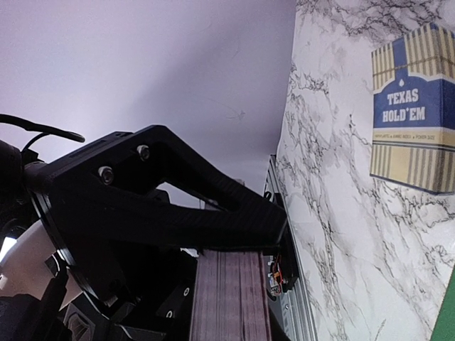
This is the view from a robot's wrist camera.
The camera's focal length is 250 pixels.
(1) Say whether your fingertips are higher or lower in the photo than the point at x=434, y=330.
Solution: higher
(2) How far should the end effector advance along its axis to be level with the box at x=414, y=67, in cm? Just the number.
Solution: 5.1
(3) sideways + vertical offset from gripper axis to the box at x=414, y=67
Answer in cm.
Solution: right by 10.6 and up by 9.5
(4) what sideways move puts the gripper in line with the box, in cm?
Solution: right by 10.6
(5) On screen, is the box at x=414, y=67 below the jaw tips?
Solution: no
